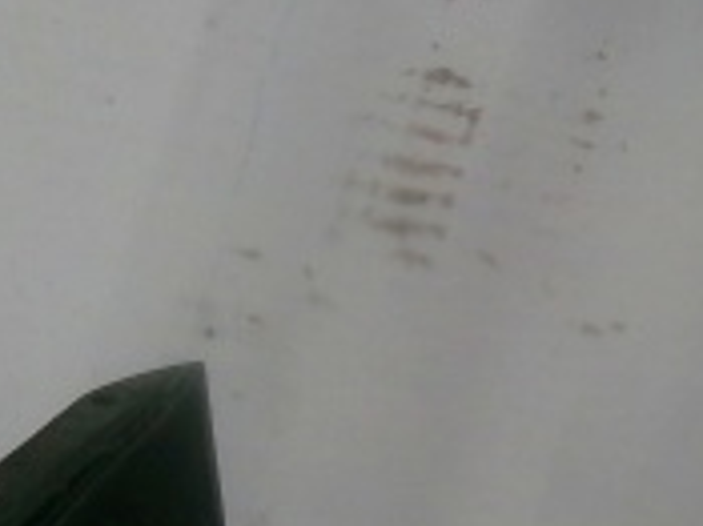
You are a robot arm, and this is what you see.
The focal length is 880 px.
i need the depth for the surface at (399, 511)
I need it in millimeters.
308
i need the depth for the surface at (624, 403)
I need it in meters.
0.296
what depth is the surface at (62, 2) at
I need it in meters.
0.352
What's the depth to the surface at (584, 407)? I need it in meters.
0.299
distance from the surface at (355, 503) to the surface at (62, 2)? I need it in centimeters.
21.3
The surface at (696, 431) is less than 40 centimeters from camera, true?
yes
